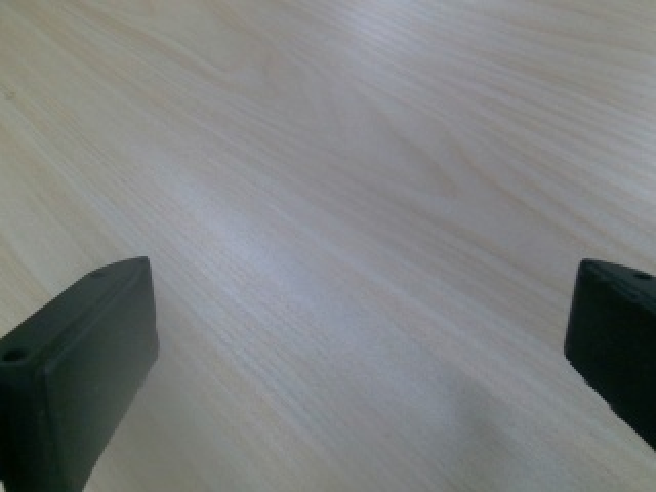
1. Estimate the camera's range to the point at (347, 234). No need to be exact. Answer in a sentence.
From where the picture was taken, the point at (347, 234) is about 7 inches away.
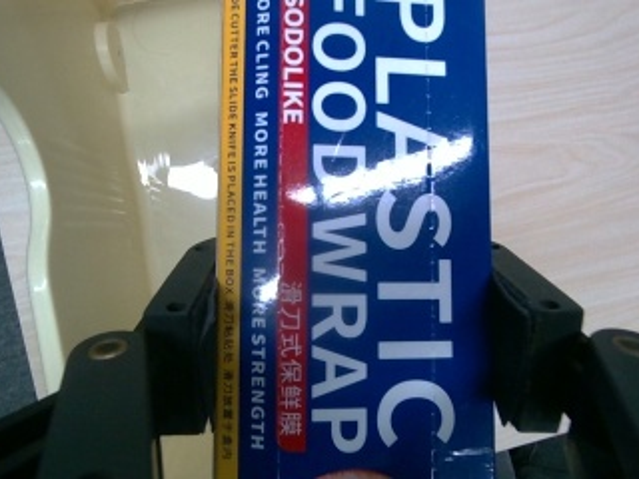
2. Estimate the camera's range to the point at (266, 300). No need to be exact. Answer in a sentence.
From where the picture was taken, the point at (266, 300) is about 3 inches away.
